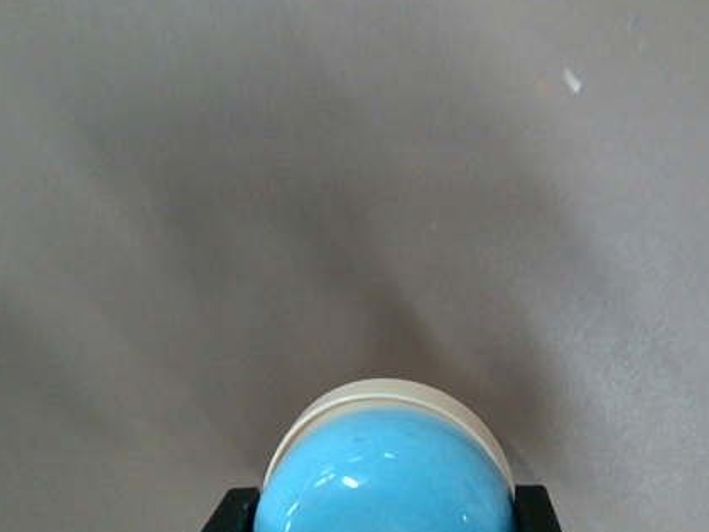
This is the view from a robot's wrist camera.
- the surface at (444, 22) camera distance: 6.8 inches
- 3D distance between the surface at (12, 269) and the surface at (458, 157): 5.1 inches
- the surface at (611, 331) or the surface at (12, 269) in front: The surface at (611, 331)
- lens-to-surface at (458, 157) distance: 6.9 inches
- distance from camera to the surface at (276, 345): 7.3 inches
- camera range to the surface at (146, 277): 7.5 inches
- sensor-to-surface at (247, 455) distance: 7.4 inches
